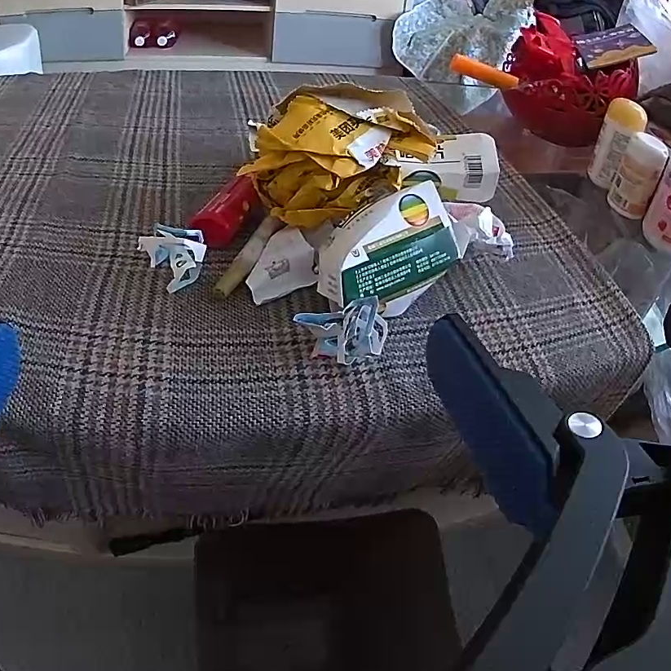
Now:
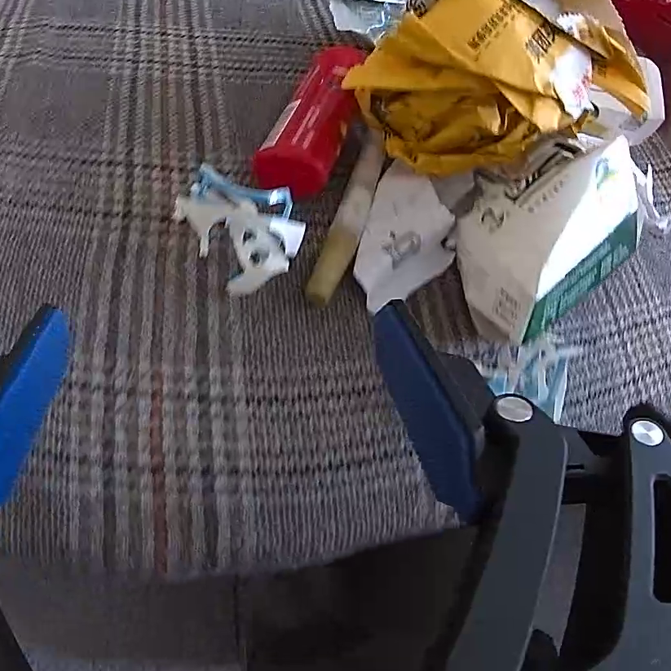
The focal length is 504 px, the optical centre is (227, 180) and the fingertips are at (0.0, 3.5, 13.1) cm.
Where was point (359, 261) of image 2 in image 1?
[250, 276]
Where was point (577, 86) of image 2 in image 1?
[370, 149]
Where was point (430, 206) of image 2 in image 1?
[300, 244]
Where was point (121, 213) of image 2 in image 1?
[110, 255]
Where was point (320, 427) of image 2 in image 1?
[215, 360]
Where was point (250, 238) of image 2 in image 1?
[177, 256]
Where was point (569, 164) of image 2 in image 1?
[379, 200]
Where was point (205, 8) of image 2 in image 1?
[176, 148]
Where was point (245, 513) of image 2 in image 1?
[162, 400]
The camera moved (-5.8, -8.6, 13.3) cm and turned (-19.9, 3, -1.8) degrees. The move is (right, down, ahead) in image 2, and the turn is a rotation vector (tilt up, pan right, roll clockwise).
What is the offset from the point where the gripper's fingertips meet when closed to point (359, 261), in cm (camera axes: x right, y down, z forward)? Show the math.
Same point in image 1: (250, 276)
Lens distortion: small
Without the rotation = (250, 276) rotated by (19.9, -3, 1.8) degrees = (223, 99)
Parallax in y = 99 - 261 = -162 px
Pixels from centre = 99 - 180 = -81 px
Depth = (focal length * move down - pixels from centre * move ahead) / parallax = (504 * (-8.6) - (-81) * 13.3) / (-162) = (-4334.4 - (-1077.3)) / (-162) = -3257.1 / (-162) = 20.1 cm
Right of the camera ≈ 5.4 cm
Down from the camera ≈ 3.3 cm
Offset = (right, down, depth) - fingertips = (5.4, 3.3, 20.1) - (0.0, 3.5, 13.1) = (5.4, -0.2, 7.0) cm
Would the fingertips close on that exact spot? no
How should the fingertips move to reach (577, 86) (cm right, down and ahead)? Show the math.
Same point in image 1: (370, 149)
Lens distortion: too large to triangulate
Estimated depth ≈ 15.8 cm
Right of the camera ≈ 13.6 cm
Down from the camera ≈ -3.7 cm
Offset = (right, down, depth) - fingertips = (13.6, -3.7, 15.8) - (0.0, 3.5, 13.1) = (13.6, -7.2, 2.7) cm
Would the fingertips close on that exact spot? no
